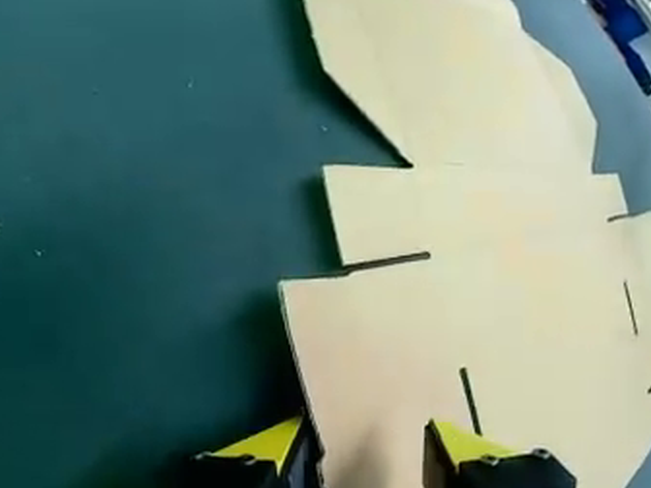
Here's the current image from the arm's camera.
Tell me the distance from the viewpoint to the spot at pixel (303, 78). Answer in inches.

6.4in.

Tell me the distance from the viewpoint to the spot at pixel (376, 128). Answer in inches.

6.6in.

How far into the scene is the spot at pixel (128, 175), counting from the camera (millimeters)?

119mm.

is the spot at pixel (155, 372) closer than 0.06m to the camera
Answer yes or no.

No.

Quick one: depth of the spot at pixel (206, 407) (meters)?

0.109m.

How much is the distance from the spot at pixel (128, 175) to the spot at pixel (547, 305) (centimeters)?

19.7cm.

